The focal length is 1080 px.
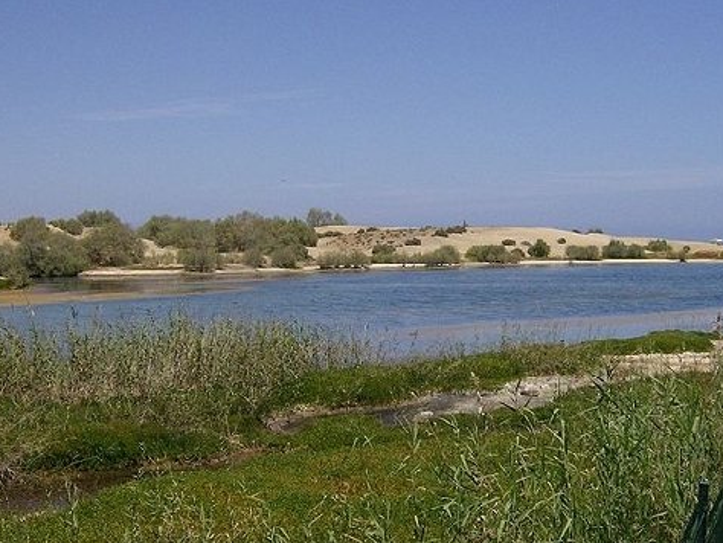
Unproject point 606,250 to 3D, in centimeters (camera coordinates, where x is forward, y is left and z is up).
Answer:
(7880, -1799, 152)

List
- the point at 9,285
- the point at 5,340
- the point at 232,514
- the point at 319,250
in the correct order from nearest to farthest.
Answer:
the point at 232,514, the point at 5,340, the point at 9,285, the point at 319,250

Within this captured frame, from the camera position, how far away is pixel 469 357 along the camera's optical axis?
65.3 ft

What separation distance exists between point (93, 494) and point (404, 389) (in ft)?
22.3

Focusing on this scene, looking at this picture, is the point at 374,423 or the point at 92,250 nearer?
the point at 374,423

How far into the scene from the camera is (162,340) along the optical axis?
56.6 feet

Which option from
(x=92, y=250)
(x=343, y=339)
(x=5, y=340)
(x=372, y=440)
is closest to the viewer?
(x=372, y=440)

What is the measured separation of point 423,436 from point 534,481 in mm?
7500

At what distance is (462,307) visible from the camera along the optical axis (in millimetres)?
38015

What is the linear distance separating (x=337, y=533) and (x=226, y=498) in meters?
2.76

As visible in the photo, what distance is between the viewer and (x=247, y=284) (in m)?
49.9

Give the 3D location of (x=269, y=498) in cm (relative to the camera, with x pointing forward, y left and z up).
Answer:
(1039, 89, -219)

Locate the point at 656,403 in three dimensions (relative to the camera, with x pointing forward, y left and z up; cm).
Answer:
(704, -195, -87)

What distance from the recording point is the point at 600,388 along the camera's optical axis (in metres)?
6.77

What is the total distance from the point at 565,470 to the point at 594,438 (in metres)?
0.76

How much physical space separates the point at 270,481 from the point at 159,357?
6.12m

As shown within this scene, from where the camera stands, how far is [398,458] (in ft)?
39.3

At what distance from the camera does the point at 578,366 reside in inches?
747

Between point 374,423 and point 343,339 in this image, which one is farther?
point 343,339

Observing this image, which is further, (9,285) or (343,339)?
(9,285)

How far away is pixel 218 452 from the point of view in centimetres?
1398

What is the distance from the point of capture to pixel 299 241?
70.6 meters

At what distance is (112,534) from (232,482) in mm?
2167
